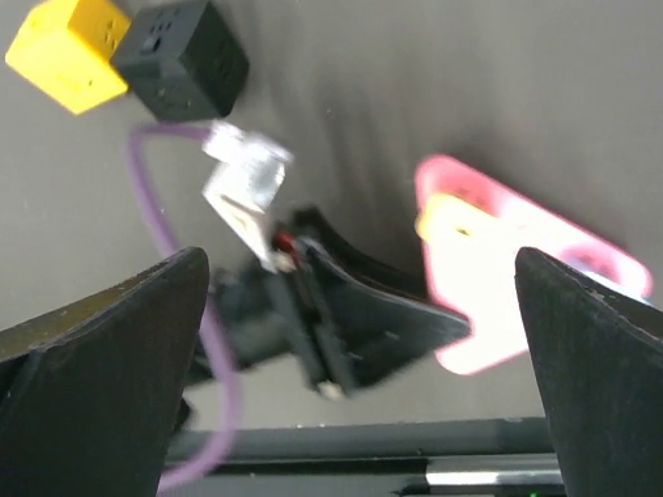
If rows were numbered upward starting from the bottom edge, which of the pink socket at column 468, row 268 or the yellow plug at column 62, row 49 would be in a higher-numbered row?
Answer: the yellow plug
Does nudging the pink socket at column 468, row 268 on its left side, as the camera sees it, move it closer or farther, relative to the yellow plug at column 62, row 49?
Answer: farther
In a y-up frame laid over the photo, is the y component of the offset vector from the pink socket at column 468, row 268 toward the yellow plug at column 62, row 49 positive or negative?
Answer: positive
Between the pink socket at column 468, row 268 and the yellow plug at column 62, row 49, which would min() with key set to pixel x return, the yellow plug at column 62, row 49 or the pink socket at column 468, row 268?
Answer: the yellow plug
